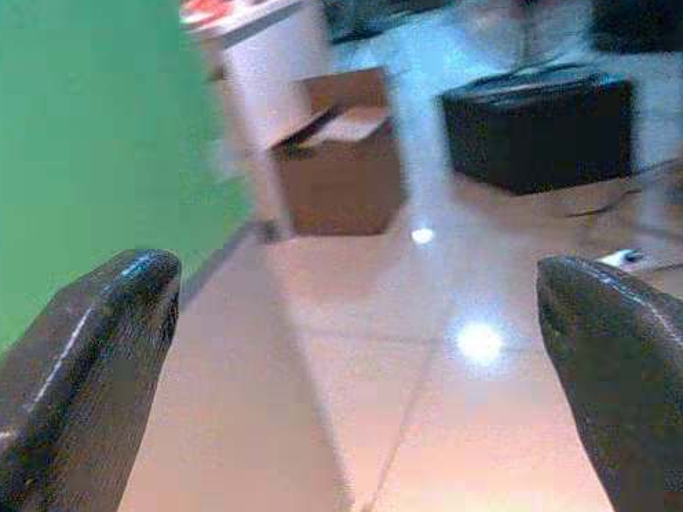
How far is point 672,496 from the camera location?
0.07 metres

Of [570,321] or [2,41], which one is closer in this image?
[570,321]

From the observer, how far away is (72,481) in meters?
0.06

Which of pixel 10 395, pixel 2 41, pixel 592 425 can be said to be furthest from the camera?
pixel 2 41

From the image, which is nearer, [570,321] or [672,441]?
[672,441]

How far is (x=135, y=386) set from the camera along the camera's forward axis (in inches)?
3.18

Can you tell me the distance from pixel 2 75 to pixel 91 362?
345 millimetres

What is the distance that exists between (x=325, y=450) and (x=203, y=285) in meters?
0.36

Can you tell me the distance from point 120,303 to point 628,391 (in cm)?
6.8

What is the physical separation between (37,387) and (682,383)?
0.07 meters

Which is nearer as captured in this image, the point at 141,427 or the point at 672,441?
the point at 672,441

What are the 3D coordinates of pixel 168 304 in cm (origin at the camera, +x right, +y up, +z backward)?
(-2.9, -0.8, -9.3)

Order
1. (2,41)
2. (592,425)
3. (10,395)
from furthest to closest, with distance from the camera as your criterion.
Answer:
(2,41), (592,425), (10,395)

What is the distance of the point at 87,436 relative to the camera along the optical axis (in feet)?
0.22

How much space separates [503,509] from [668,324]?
88.8 centimetres

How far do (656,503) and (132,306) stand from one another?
0.07 metres

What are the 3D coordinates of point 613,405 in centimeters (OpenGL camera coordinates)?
(3.7, -2.0, -7.9)

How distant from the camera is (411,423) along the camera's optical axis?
100.7 centimetres

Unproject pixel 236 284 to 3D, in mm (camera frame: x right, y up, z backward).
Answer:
(-107, -29, -563)

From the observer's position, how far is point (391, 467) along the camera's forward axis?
94.6 centimetres

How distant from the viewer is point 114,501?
3.12 inches

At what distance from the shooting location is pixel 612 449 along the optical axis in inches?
3.16

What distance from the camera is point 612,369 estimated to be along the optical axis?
3.09 inches
